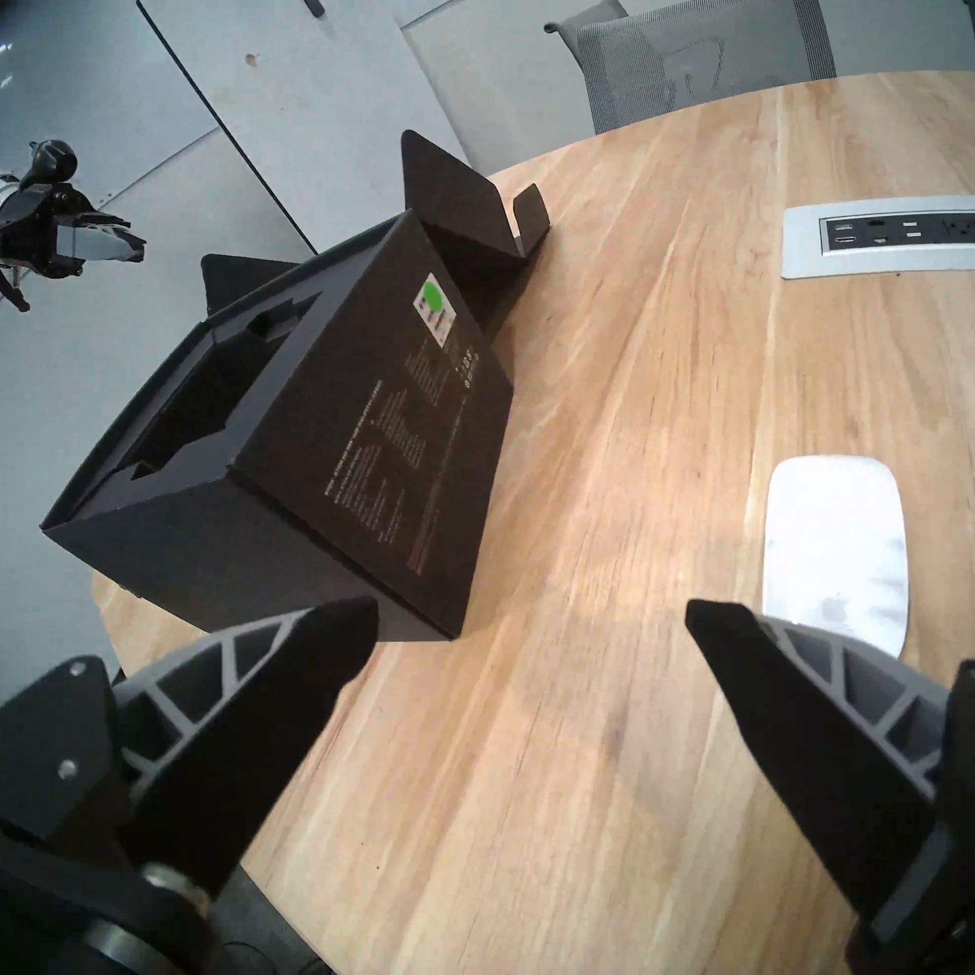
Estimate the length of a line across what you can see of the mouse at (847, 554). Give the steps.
Actual size ≈ 5.8 cm
Edges: (764, 550), (907, 558)
Apparent size = sqrt((907 - 764)^2 + (558 - 550)^2) = 143 px
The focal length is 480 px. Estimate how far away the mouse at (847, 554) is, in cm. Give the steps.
Depth = focal length * actual size / apparent size = 480 * 5.8 / 143 = 19.5 cm
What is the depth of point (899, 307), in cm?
27.6
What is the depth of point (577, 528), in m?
0.274
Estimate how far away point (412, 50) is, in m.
2.176
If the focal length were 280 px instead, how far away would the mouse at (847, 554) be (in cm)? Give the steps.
Depth = focal length * actual size / apparent size = 280 * 5.8 / 143 = 11.4 cm
